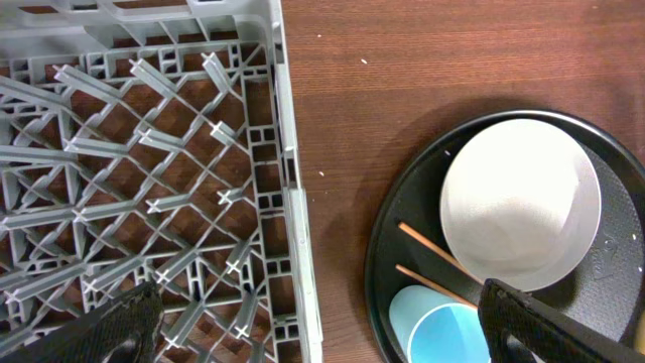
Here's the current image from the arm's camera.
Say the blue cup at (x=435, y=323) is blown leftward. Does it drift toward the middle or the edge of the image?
the middle
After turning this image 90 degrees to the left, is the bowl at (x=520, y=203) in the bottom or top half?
top
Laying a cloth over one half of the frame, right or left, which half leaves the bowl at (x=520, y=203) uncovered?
left
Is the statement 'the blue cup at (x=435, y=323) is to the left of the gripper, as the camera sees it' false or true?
false
